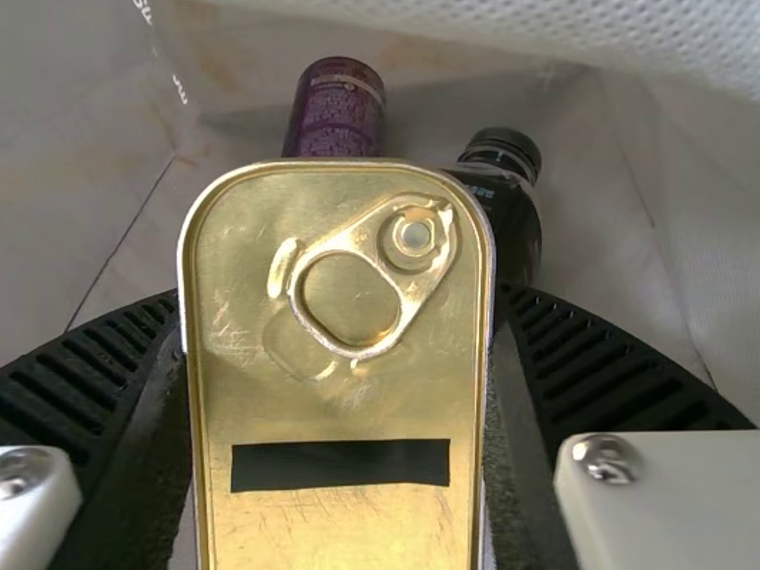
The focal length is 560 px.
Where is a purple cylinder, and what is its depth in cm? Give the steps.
Pixel: (341, 100)
Edge pixels: (293, 106), (384, 106)
Apparent size = 384 - 293 = 91 px
Physical size ~ 5.4 cm
Depth = focal length * physical size / apparent size = 560 * 5.4 / 91 = 33.2 cm
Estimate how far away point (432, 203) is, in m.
0.10
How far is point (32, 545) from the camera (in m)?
0.05
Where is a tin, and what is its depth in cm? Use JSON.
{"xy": [337, 278], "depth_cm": 9.6}
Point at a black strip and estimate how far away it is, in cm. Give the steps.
Pixel: (409, 460)
Edge pixels: (232, 468), (447, 462)
Apparent size = sqrt((447 - 232)**2 + (468 - 462)**2) = 215 px
Physical size ~ 3.8 cm
Depth = focal length * physical size / apparent size = 560 * 3.8 / 215 = 9.9 cm
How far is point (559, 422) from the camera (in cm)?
7.6
